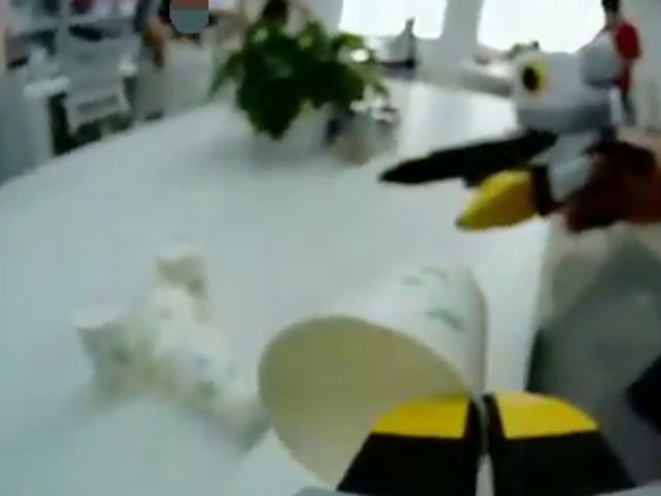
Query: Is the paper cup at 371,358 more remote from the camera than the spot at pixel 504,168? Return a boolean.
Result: False
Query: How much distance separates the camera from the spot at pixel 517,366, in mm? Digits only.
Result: 379
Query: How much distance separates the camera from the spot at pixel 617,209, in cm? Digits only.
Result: 26.0
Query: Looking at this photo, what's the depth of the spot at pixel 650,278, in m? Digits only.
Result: 0.289
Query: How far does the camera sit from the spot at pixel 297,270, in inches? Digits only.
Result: 21.5
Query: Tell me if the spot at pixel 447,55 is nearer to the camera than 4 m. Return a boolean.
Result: False
